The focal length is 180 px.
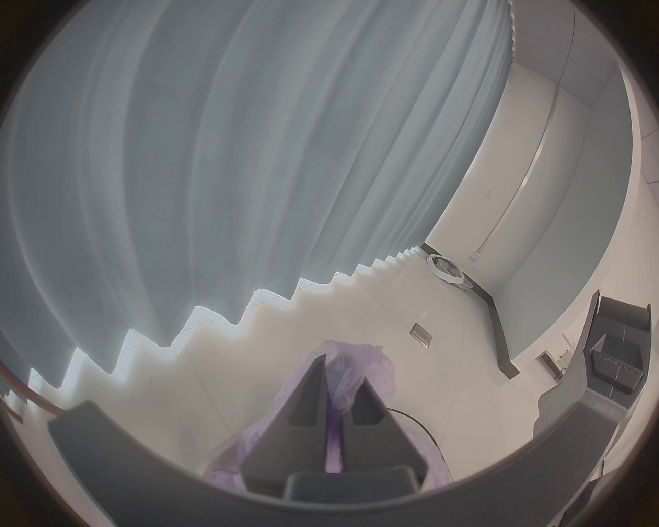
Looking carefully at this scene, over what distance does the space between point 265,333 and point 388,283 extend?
789 millimetres

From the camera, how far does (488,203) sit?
128.9 cm

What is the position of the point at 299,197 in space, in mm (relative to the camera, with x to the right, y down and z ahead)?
(-68, -156, 397)

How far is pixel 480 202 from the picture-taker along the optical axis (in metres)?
1.331

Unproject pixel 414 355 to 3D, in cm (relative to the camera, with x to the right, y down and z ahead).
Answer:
(37.6, 40.1, 68.3)

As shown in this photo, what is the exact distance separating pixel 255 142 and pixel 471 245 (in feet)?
6.543

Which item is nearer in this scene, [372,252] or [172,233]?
[172,233]

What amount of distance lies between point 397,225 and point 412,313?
0.490m

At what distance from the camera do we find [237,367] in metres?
0.416

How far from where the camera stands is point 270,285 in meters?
0.540

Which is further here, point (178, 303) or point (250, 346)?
point (250, 346)

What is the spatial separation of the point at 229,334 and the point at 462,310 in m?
1.508

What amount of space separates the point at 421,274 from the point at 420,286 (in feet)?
0.644

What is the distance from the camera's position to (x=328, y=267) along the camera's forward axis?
701 millimetres

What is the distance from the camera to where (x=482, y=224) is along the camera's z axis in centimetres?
137.9

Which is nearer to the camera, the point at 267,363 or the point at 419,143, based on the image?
the point at 267,363

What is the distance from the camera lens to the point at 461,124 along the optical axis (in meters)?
0.634

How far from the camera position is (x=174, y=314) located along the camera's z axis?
0.329 m

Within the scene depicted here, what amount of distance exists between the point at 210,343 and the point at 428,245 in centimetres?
195.5

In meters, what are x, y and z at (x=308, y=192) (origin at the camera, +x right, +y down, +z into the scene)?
(-0.046, -0.165, 0.394)

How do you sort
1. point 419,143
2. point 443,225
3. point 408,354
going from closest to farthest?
point 419,143, point 408,354, point 443,225

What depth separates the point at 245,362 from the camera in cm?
43.9

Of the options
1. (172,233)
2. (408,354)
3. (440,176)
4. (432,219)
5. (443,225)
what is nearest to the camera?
(172,233)
